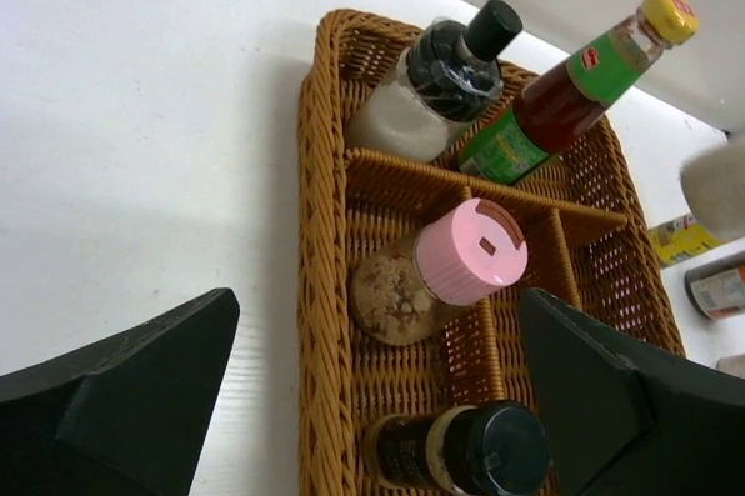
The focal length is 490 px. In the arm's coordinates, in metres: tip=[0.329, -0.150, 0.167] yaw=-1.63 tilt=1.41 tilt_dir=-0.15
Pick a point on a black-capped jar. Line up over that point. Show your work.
Black-capped jar: at (470, 451)
Spot straight below the gripper: (243, 392)
Gap right in the image ≈ 0.068 m
Gap up in the image ≈ -0.036 m
Image right, in the arm's axes = (cos(yaw), sin(yaw)) = (cos(-1.63), sin(-1.63)) = (-0.059, -0.998)
Image up, in the arm's axes = (-sin(yaw), cos(yaw)) = (0.998, -0.059)
Move = gap right × image right + gap up × image up = 0.068 × (-0.059, -0.998) + (-0.036) × (0.998, -0.059) = (-0.040, -0.066) m
Goal = tip + move = (0.329, -0.150) + (-0.040, -0.066) = (0.289, -0.216) m
Distance to move = √((-0.040)² + (-0.066)²) = 0.077 m
Already lined up (within 0.02 m)? 0.077 ≥ 0.02, so no
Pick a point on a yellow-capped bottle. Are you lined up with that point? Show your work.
Yellow-capped bottle: at (559, 106)
Spot straight below the gripper: (243, 392)
Gap right in the image ≈ 0.144 m
Gap up in the image ≈ 0.172 m
Image right, in the arm's axes = (cos(yaw), sin(yaw)) = (cos(-1.63), sin(-1.63)) = (-0.059, -0.998)
Image up, in the arm's axes = (-sin(yaw), cos(yaw)) = (0.998, -0.059)
Move = gap right × image right + gap up × image up = 0.144 × (-0.059, -0.998) + 0.172 × (0.998, -0.059) = (0.163, -0.154) m
Goal = tip + move = (0.329, -0.150) + (0.163, -0.154) = (0.492, -0.304) m
Distance to move = √(0.163² + (-0.154)²) = 0.224 m
Lined up (within 0.02 m)? 0.224 ≥ 0.02, so no
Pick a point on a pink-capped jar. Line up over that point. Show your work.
Pink-capped jar: at (418, 282)
Spot straight below the gripper: (243, 392)
Gap right in the image ≈ 0.063 m
Gap up in the image ≈ 0.049 m
Image right, in the arm's axes = (cos(yaw), sin(yaw)) = (cos(-1.63), sin(-1.63)) = (-0.059, -0.998)
Image up, in the arm's axes = (-sin(yaw), cos(yaw)) = (0.998, -0.059)
Move = gap right × image right + gap up × image up = 0.063 × (-0.059, -0.998) + 0.049 × (0.998, -0.059) = (0.045, -0.066) m
Goal = tip + move = (0.329, -0.150) + (0.045, -0.066) = (0.374, -0.216) m
Distance to move = √(0.045² + (-0.066)²) = 0.080 m
Already lined up (within 0.02 m)? 0.080 ≥ 0.02, so no
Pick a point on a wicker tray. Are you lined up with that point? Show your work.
Wicker tray: at (365, 198)
Spot straight below the gripper: (243, 392)
Gap right in the image ≈ 0.059 m
Gap up in the image ≈ 0.134 m
Image right, in the arm's axes = (cos(yaw), sin(yaw)) = (cos(-1.63), sin(-1.63)) = (-0.059, -0.998)
Image up, in the arm's axes = (-sin(yaw), cos(yaw)) = (0.998, -0.059)
Move = gap right × image right + gap up × image up = 0.059 × (-0.059, -0.998) + 0.134 × (0.998, -0.059) = (0.130, -0.067) m
Goal = tip + move = (0.329, -0.150) + (0.130, -0.067) = (0.459, -0.217) m
Distance to move = √(0.130² + (-0.067)²) = 0.146 m
Lined up (within 0.02 m)? 0.146 ≥ 0.02, so no
